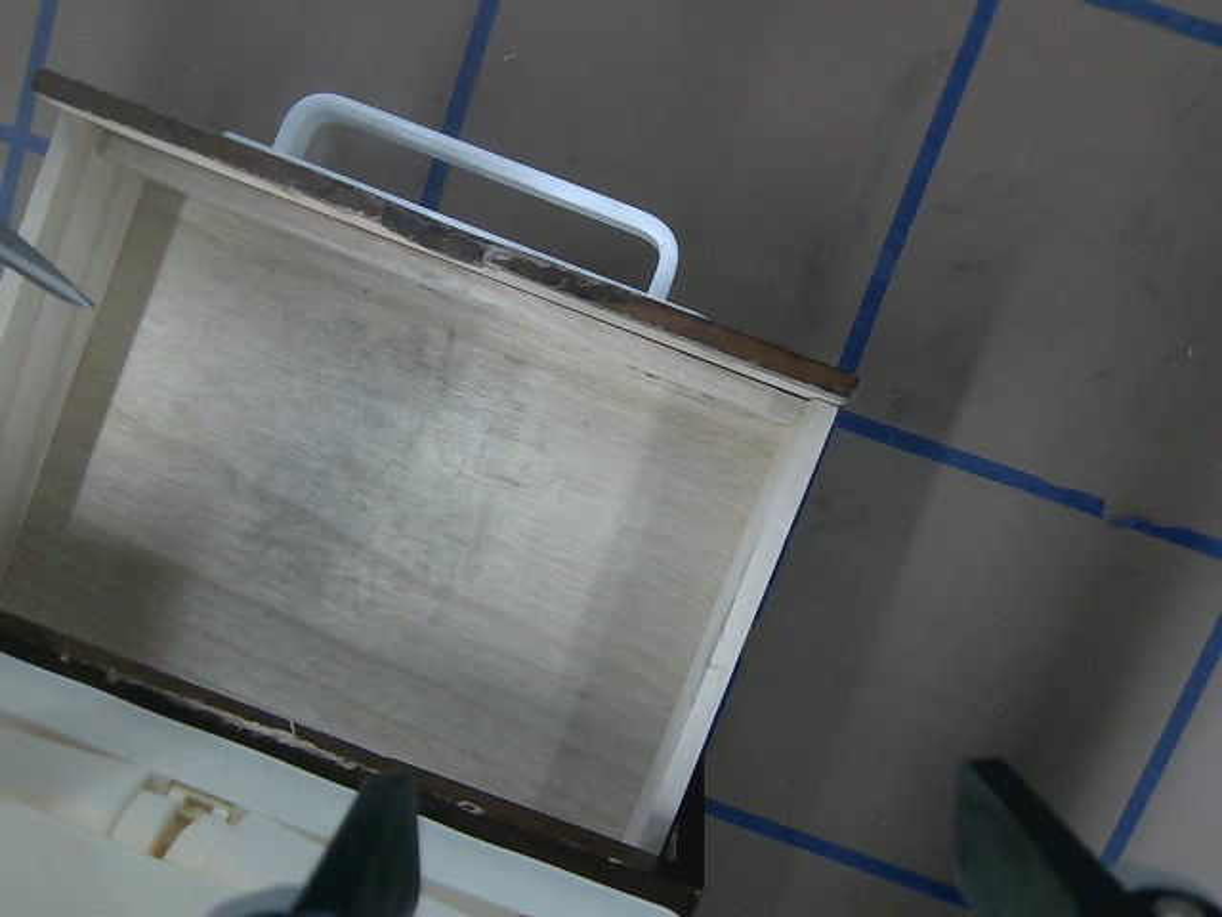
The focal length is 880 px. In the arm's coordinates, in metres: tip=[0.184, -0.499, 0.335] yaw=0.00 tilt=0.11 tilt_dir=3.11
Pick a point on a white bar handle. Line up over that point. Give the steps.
White bar handle: pixel (319, 109)
Where the gripper would land: (699, 546)
Gap right in the image ~ -0.149 m
Gap up in the image ~ 0.182 m
Image right, in the arm's axes = (cos(yaw), sin(yaw)) = (cos(0.00), sin(0.00)) = (1.000, 0.000)
Image up, in the arm's axes = (-sin(yaw), cos(yaw)) = (0.000, 1.000)
Move = gap right * image right + gap up * image up = -0.149 * (1.000, 0.000) + 0.182 * (0.000, 1.000) = (-0.149, 0.182) m
New position = tip + move = (0.184, -0.499) + (-0.149, 0.182) = (0.035, -0.317) m
Length of the move = sqrt((-0.149)**2 + 0.182**2) = 0.235 m
Lined up before moving (within 0.02 m)? 0.235 >= 0.02, so no
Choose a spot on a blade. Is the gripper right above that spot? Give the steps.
Blade: pixel (20, 256)
Where the gripper would land: (699, 546)
Gap right in the image ~ -0.212 m
Gap up in the image ~ 0.115 m
Image right, in the arm's axes = (cos(yaw), sin(yaw)) = (cos(0.00), sin(0.00)) = (1.000, 0.000)
Image up, in the arm's axes = (-sin(yaw), cos(yaw)) = (0.000, 1.000)
Move = gap right * image right + gap up * image up = -0.212 * (1.000, 0.000) + 0.115 * (0.000, 1.000) = (-0.212, 0.115) m
New position = tip + move = (0.184, -0.499) + (-0.212, 0.115) = (-0.028, -0.384) m
Length of the move = sqrt((-0.212)**2 + 0.115**2) = 0.241 m
Lined up (within 0.02 m)? 0.241 >= 0.02, so no
